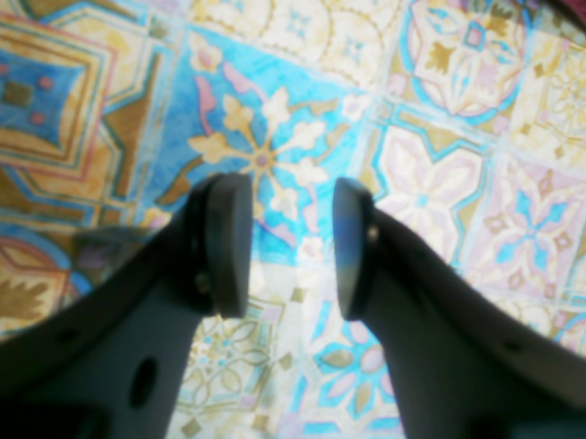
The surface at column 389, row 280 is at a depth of 81 mm.
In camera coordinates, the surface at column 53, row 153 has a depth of 120 mm.
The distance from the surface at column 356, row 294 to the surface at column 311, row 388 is 103 mm.
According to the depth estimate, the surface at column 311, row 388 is 171 mm from the camera.
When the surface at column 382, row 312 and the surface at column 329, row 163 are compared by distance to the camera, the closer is the surface at column 382, row 312.
